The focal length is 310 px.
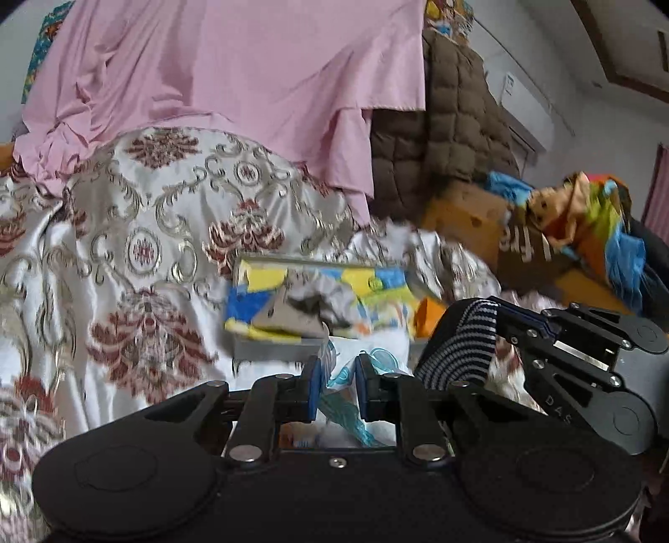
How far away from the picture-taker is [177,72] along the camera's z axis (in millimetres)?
669

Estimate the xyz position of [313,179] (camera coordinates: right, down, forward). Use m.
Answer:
(-0.060, -0.264, 0.720)

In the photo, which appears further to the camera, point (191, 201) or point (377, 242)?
point (377, 242)

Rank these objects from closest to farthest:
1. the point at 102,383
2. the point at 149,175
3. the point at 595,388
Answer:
the point at 595,388 → the point at 102,383 → the point at 149,175

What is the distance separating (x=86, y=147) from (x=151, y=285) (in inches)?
20.96

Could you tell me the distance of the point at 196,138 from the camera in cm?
58.3

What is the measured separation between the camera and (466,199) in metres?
0.769

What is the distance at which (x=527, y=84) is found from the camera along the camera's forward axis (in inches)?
59.74

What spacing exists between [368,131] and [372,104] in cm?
8.1

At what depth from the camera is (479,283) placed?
595mm

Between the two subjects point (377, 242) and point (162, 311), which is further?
point (377, 242)

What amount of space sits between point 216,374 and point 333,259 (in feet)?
1.218

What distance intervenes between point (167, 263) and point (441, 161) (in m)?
0.660

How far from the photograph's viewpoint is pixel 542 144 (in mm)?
1618

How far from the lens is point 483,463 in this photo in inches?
2.06

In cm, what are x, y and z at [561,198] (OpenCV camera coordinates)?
(44.5, -18.1, 48.8)

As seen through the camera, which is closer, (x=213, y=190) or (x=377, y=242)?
(x=213, y=190)

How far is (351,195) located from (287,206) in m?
0.251

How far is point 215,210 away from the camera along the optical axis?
526 mm

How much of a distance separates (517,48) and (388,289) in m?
2.052

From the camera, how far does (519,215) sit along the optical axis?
58.2 centimetres

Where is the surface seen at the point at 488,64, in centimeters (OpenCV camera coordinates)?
(87.3, -130.7, 131.3)

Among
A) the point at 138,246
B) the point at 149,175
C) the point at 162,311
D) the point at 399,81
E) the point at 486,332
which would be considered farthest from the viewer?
the point at 399,81
